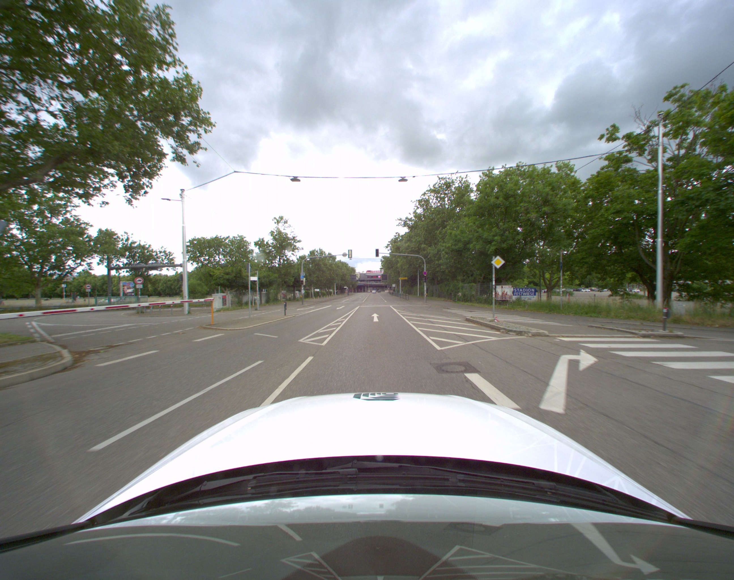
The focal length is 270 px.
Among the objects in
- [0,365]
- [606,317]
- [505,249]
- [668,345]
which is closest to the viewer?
[0,365]

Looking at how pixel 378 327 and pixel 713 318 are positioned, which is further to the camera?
pixel 713 318

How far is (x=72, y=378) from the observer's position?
526cm

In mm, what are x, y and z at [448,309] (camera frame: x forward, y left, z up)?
(22545, -6290, -1719)

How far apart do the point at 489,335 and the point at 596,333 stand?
4.25 metres

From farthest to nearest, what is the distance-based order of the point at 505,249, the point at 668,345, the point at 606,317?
the point at 505,249 > the point at 606,317 > the point at 668,345

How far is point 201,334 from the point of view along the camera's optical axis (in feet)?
35.4

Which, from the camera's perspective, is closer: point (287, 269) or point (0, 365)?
point (0, 365)

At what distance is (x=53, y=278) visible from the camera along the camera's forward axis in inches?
1266

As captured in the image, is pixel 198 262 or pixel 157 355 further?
pixel 198 262

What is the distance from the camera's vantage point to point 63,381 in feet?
16.9

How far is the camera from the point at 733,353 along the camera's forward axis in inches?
285

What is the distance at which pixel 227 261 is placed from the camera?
183 ft

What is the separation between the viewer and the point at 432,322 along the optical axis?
13164 mm

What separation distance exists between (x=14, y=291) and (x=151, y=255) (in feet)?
43.6

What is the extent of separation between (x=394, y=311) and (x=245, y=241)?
52173 millimetres

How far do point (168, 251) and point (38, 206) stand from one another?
36829 millimetres

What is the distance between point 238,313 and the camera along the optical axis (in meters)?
21.9

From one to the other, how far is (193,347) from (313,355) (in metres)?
4.14

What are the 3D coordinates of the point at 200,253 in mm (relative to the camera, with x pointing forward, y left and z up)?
(55453, 34670, 7039)

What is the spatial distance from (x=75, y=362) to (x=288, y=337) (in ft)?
16.7

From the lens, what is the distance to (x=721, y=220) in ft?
49.0

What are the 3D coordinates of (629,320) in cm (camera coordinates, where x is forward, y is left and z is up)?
(1526, -1432, -174)
